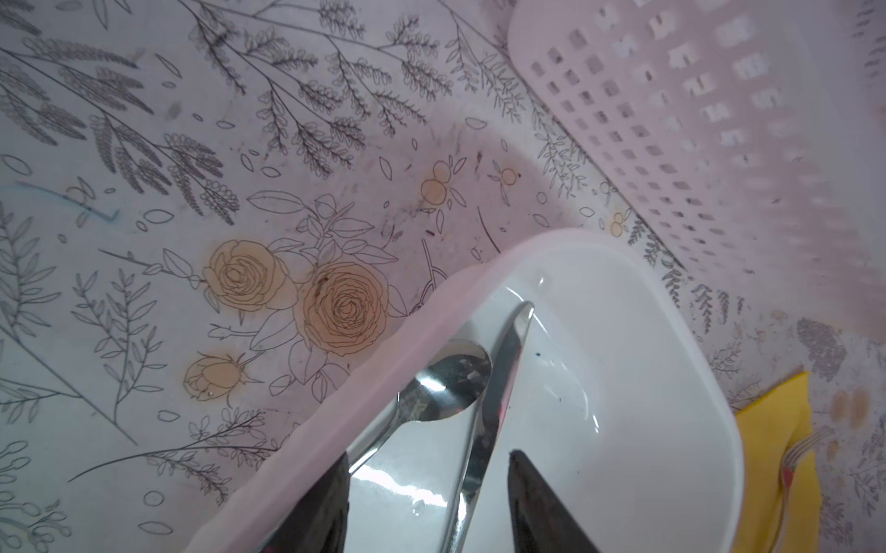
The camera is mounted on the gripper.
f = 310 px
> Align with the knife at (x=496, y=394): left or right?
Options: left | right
right
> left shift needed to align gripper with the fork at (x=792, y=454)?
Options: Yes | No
No
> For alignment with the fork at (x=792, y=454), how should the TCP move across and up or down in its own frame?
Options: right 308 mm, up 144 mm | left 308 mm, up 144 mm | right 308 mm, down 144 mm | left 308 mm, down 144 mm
right 308 mm, down 144 mm
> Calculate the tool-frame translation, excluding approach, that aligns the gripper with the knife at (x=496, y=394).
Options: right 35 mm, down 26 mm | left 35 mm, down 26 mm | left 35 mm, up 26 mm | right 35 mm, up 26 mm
right 35 mm, down 26 mm
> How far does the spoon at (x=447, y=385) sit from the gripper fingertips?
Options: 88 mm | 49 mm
49 mm
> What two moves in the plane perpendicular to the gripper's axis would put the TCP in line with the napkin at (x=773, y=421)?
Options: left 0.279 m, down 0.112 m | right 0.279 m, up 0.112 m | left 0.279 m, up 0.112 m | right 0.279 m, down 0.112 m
right 0.279 m, down 0.112 m
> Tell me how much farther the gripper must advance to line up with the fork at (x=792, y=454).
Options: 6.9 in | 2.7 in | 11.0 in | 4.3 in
4.3 in
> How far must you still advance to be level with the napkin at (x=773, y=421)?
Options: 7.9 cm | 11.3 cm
11.3 cm
